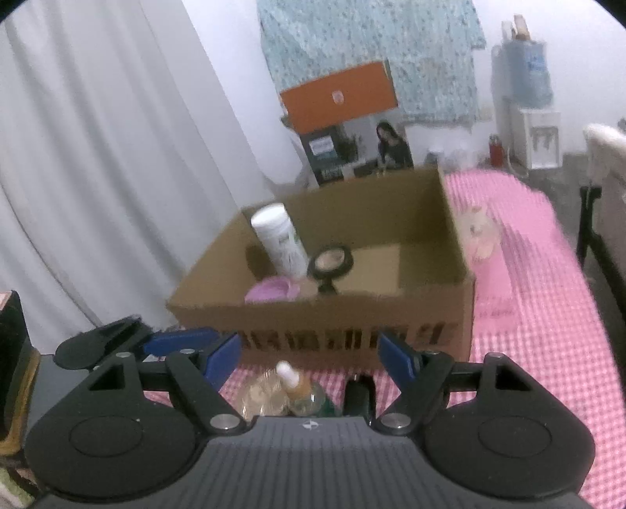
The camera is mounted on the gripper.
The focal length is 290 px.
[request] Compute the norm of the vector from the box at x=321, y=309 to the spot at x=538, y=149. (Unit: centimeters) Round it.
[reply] 170
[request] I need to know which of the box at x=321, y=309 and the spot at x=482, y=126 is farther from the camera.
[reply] spot at x=482, y=126
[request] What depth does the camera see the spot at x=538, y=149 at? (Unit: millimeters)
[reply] 1155
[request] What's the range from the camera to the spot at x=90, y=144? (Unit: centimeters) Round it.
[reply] 85
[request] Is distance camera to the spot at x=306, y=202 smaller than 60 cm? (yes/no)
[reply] yes
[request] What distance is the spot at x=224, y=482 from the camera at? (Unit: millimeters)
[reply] 39
